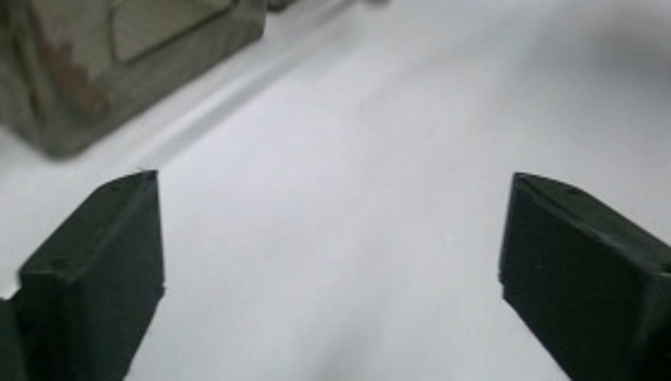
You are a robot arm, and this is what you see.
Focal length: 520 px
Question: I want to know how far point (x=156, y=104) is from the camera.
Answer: 247 mm

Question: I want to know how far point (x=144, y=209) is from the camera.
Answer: 85 mm

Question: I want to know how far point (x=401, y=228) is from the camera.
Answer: 223 mm

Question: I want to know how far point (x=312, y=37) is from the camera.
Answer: 317 mm

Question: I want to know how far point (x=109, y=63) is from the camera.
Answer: 201 mm

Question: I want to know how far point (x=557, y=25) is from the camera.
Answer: 384 mm

